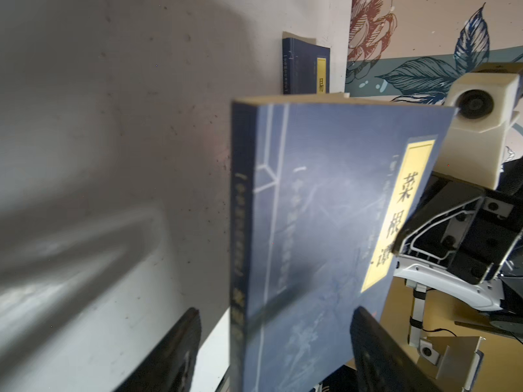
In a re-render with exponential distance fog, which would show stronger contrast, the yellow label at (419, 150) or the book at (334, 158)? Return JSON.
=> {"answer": "the book"}
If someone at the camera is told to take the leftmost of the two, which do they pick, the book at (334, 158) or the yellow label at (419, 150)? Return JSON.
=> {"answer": "the book"}
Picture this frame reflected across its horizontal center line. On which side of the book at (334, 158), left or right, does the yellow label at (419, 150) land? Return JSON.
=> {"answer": "right"}
